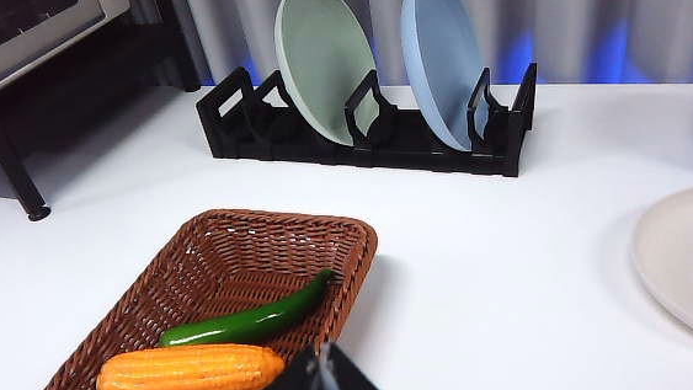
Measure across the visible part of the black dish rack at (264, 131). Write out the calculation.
Physical span: about 11.6 cm
Edges: (366, 75), (368, 166)
Span in pixels = sqrt((368 - 366)^2 + (166 - 75)^2) = 91 px
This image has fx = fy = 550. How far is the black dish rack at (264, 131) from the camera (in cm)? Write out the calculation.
Distance from the camera = focal length * physical span / span in pixels = 550 * 11.6 / 91 = 70.1 cm
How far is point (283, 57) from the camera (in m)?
0.606
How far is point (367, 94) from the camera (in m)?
0.735
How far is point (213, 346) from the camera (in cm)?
41.8
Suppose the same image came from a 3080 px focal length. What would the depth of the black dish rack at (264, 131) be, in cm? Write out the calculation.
Distance from the camera = focal length * physical span / span in pixels = 3080 * 11.6 / 91 = 392.6 cm
